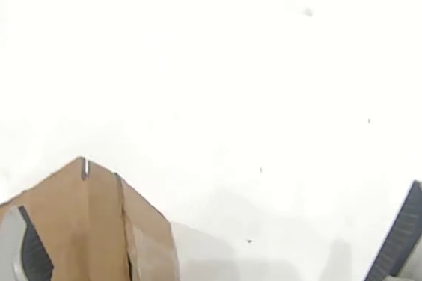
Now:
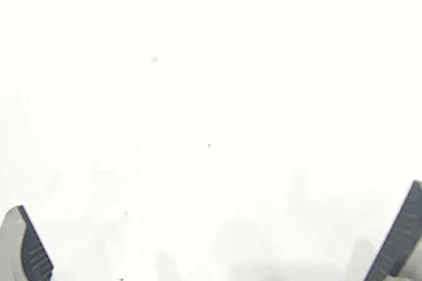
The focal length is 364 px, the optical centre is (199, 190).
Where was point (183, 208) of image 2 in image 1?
[338, 182]
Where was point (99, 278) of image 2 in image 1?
[226, 235]
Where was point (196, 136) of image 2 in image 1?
[359, 109]
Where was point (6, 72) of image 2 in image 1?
out of view
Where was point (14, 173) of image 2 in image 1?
[126, 98]
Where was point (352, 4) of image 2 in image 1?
out of view
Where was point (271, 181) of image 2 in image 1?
out of view
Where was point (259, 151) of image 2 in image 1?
out of view
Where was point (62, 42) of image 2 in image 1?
out of view
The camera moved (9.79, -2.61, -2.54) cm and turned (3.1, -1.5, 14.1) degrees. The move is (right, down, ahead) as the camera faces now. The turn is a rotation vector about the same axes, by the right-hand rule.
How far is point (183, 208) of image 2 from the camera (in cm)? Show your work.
Match in image 1: (338, 182)
Lens distortion: small
With the camera's turn undone = (338, 182) rotated by (-3.1, 1.5, -14.1) degrees = (345, 166)
Parallax in x = 345 − 183 = 162 px
Pixels from centre = 345 − 199 = 146 px
Depth = (focal length × move right − pixels from centre × move ahead) / parallax = (364 × 9.79 − 146 × (-2.54)) / 162 = (3563.56 − (-370.84)) / 162 = 3934.4 / 162 = 24.3 cm
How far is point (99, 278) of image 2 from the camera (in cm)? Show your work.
Match in image 1: (226, 235)
Lens distortion: small
With the camera's turn undone = (226, 235) rotated by (-3.1, 1.5, -14.1) degrees = (248, 246)
Parallax in x = 248 − 99 = 149 px
Pixels from centre = 248 − 199 = 49 px
Depth = (focal length × move right − pixels from centre × move ahead) / parallax = (364 × 9.79 − 49 × (-2.54)) / 149 = (3563.56 − (-124.46)) / 149 = 3688.02 / 149 = 24.8 cm
